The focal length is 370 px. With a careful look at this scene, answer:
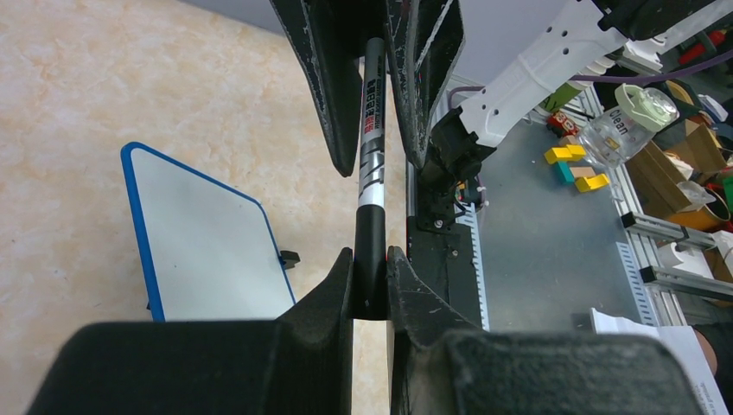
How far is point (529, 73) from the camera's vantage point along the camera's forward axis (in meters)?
0.449

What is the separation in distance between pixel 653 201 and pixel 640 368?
4.828 feet

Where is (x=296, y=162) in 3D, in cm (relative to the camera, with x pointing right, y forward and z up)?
(-11.6, 57.1, 6.8)

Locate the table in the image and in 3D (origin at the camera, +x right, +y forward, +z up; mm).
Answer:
[543, 233], at (317, 693, -49)

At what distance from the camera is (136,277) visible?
16.33 inches

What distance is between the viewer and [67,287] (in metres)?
0.386

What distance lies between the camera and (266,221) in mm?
479

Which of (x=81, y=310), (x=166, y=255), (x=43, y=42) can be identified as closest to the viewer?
(x=166, y=255)

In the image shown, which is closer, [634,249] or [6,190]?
[6,190]

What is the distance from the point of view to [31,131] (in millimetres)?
448

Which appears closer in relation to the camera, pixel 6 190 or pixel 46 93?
pixel 6 190

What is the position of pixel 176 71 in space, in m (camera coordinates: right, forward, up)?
(-0.302, 0.571, 0.210)

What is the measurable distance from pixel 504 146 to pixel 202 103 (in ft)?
1.886

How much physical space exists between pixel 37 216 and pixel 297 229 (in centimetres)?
28.9

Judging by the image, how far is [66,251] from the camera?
0.402 meters

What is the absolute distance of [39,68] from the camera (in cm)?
49.1

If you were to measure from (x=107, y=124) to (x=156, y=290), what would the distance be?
354 mm

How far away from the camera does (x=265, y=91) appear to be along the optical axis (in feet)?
2.025
